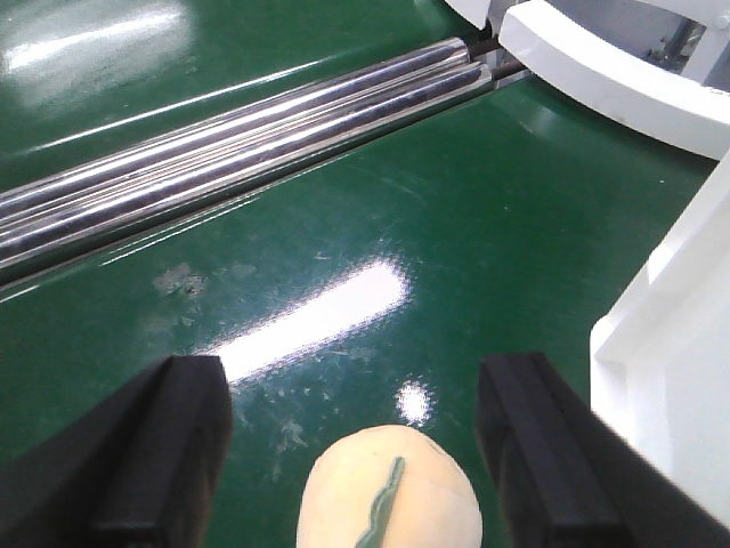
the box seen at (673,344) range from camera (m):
0.277
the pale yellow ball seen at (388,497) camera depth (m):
0.224
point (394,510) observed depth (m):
0.225
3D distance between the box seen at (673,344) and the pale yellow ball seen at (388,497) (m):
0.161
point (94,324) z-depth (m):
0.352
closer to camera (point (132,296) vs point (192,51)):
point (132,296)
